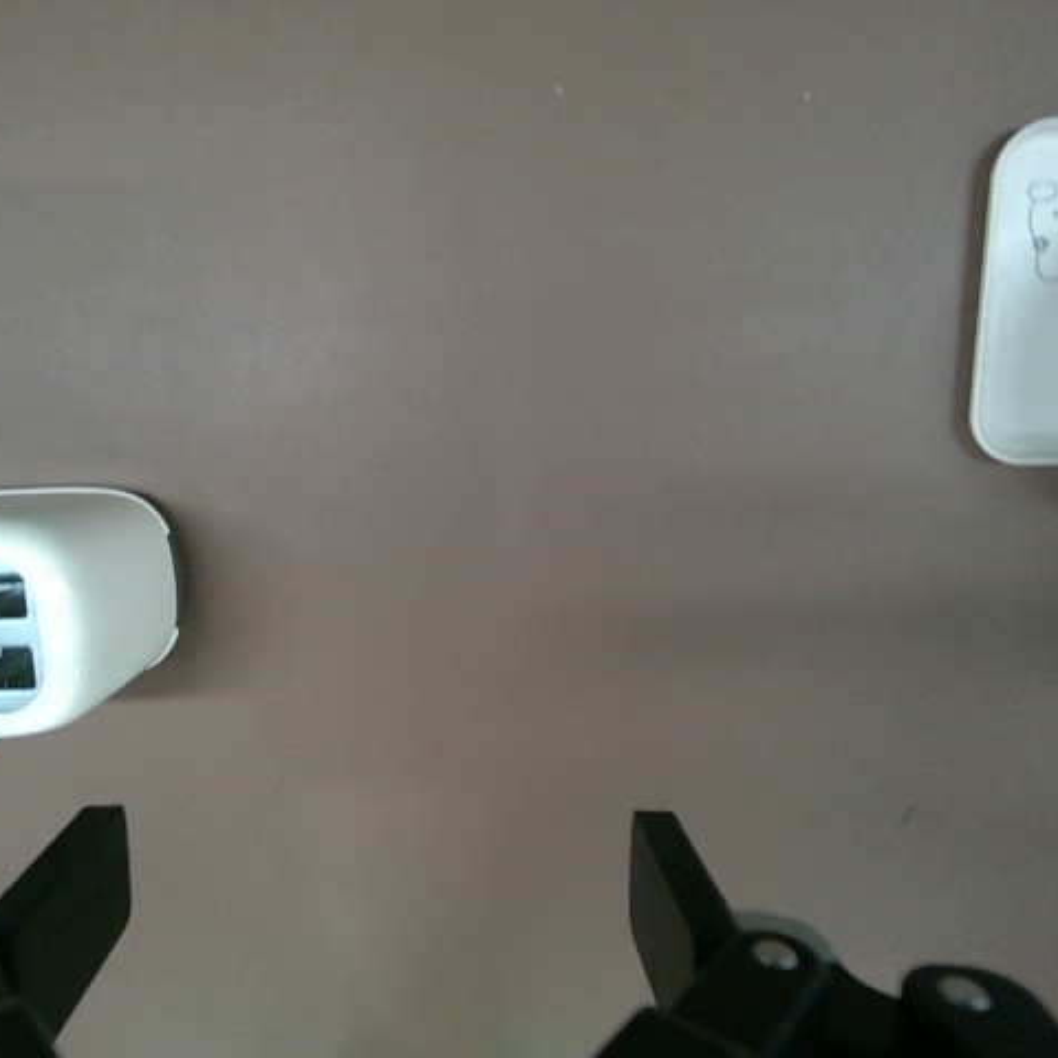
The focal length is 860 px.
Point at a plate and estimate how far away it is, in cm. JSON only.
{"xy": [1050, 402], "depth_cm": 57.3}
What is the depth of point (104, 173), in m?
0.59
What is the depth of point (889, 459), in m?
0.59
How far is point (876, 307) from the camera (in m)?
0.58
